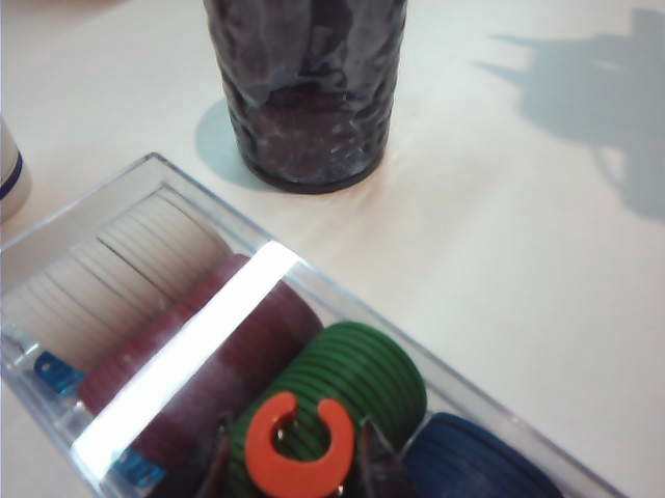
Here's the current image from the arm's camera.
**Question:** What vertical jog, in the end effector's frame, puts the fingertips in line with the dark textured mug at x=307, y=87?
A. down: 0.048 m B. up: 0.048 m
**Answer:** B.

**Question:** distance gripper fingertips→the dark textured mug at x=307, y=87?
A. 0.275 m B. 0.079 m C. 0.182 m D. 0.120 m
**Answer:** D.

